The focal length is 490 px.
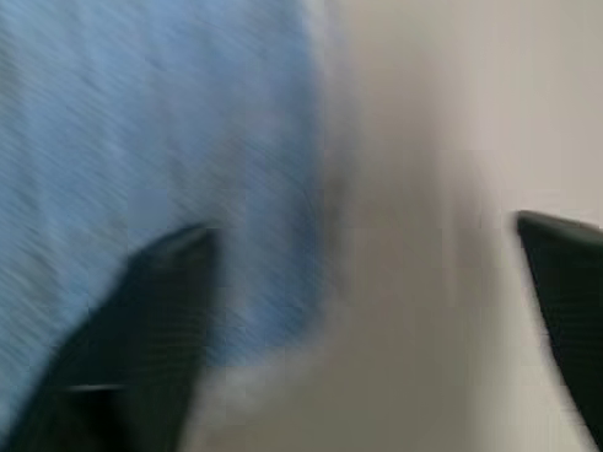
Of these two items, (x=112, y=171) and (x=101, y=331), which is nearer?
(x=101, y=331)

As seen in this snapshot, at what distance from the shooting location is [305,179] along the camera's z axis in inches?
4.64

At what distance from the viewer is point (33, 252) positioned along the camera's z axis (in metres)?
0.094

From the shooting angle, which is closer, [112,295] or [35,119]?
[112,295]

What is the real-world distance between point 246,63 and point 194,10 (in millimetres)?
17

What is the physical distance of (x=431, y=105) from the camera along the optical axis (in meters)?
0.143

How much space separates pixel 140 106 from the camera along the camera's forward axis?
0.105m

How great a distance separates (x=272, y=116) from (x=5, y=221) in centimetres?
6.0

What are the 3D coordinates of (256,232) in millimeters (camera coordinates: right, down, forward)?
(-10, 1, 111)

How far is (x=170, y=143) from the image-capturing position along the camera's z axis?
0.106 m

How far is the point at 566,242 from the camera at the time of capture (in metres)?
0.081

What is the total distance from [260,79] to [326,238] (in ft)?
0.138

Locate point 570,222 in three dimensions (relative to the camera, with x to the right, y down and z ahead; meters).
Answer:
(0.051, -0.001, 0.090)

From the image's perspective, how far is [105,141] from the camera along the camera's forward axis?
10.1cm

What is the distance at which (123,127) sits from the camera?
10.3 centimetres

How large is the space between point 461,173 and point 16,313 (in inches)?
4.69

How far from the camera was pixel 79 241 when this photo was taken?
3.83 inches

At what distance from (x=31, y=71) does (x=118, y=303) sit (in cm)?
5.9

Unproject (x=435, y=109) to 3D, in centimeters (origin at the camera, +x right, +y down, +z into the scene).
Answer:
(4.0, -3.5, 14.3)
